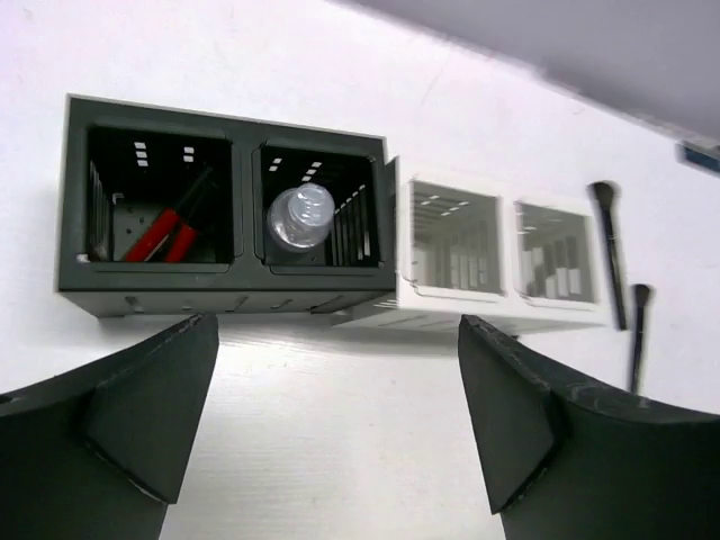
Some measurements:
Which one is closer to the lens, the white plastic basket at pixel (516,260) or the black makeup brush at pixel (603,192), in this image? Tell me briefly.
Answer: Pretty sure it's the white plastic basket.
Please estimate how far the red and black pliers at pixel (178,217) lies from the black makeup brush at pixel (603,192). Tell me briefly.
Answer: Straight line: 20.4 inches.
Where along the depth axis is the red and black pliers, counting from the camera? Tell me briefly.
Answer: Estimated at 11.3 inches.
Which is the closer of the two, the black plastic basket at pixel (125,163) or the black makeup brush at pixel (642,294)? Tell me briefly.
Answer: The black plastic basket, I think.
